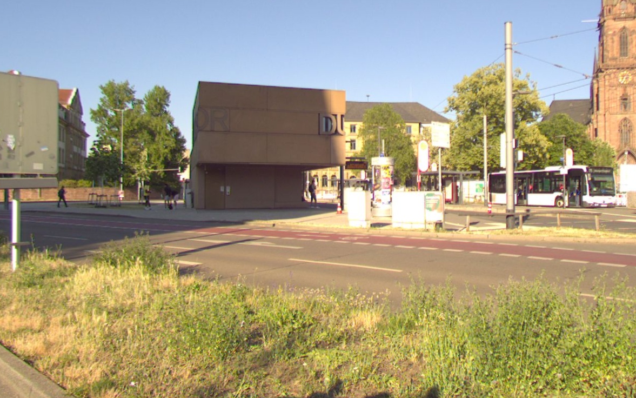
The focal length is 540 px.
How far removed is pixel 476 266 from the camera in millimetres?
10182

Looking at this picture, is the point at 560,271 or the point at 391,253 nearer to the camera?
the point at 560,271

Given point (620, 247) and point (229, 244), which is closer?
point (620, 247)

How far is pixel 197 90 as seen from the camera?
32.2 m

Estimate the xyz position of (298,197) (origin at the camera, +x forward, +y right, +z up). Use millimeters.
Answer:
(37930, -1303, 107)

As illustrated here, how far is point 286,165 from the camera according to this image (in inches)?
1327

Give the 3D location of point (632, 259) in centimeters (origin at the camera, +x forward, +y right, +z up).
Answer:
(1064, 647, -122)

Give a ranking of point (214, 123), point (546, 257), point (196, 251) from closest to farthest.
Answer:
point (546, 257) < point (196, 251) < point (214, 123)

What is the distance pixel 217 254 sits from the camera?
13043 mm

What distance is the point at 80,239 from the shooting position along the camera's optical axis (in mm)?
18807

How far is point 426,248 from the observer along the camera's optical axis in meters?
13.0

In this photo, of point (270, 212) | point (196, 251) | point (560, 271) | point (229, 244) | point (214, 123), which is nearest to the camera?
point (560, 271)

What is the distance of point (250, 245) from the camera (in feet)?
48.8

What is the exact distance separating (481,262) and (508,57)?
1032 centimetres

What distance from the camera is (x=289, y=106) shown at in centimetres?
3363

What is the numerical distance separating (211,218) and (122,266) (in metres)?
21.7

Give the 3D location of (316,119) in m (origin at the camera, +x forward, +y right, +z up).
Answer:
(34.09, -0.06, 4.87)

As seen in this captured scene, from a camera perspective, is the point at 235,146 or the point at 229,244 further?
the point at 235,146

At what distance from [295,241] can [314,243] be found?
2.79 ft

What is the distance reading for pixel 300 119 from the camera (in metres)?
33.9

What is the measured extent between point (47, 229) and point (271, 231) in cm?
1032

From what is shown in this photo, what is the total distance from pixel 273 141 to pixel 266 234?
15594 mm

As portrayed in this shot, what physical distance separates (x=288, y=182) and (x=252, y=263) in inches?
1042
